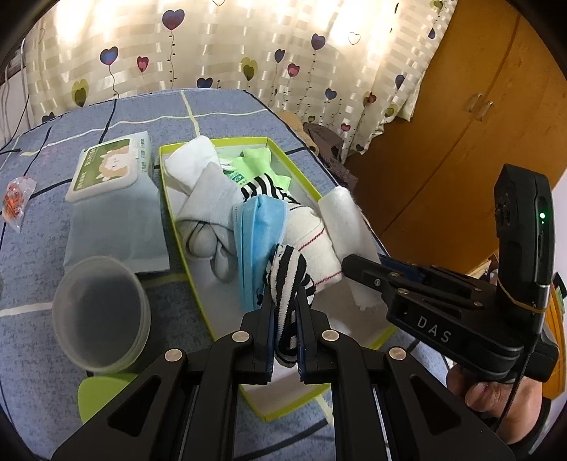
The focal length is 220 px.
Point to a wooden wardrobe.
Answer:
[478, 124]

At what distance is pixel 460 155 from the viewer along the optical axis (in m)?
0.563

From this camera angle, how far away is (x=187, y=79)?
436mm

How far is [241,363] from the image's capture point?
68 millimetres

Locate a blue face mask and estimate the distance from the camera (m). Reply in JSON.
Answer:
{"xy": [259, 227], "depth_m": 0.136}

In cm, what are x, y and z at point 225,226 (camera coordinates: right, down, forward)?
(-4.3, -0.9, 16.3)

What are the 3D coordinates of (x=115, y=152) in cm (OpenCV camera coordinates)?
(-14.6, -7.5, 13.9)

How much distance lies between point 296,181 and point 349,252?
127mm

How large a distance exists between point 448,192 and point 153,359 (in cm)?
95.0

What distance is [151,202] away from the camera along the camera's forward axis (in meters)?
0.134

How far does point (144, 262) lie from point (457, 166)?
0.928 metres

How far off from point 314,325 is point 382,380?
38 mm

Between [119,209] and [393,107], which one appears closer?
[119,209]

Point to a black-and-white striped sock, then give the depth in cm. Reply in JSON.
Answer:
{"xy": [289, 273], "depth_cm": 11.1}

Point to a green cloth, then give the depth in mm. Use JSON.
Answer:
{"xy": [260, 161], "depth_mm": 255}

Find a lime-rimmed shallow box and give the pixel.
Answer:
(165, 199)

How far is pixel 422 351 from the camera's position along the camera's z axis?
18.7cm

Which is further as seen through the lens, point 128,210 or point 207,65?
point 207,65

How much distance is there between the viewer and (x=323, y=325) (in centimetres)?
8.6

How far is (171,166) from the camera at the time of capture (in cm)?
18.7

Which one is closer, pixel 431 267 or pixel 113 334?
pixel 113 334

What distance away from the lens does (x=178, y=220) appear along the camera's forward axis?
6.38 inches

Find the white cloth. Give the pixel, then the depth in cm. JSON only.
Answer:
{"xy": [346, 220], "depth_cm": 16.5}
